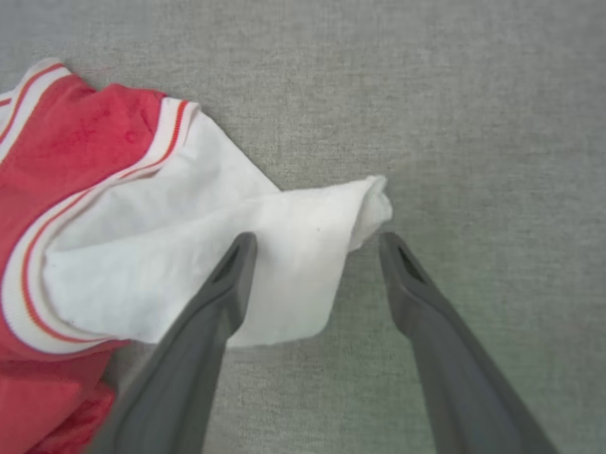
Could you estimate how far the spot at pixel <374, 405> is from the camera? 4.9 inches or so.
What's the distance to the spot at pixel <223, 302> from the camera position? 3.1 inches.
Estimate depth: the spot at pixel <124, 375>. That's 5.6 inches.
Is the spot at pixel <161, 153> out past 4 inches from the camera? yes
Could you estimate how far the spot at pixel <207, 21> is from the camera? It's about 5.8 inches away.
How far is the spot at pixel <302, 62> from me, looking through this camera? About 5.3 inches.
